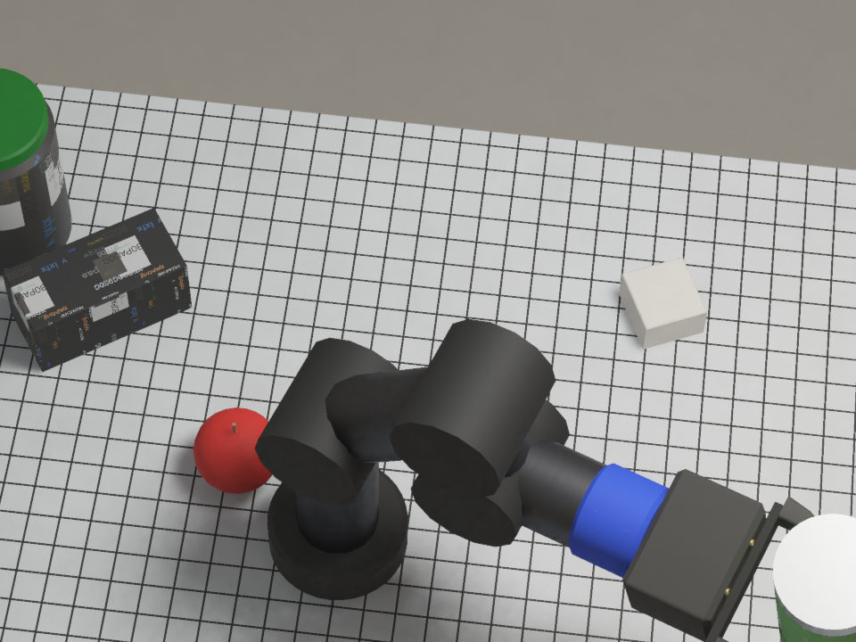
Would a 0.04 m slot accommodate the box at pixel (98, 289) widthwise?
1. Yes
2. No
2.
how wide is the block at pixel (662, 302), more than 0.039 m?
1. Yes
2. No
1.
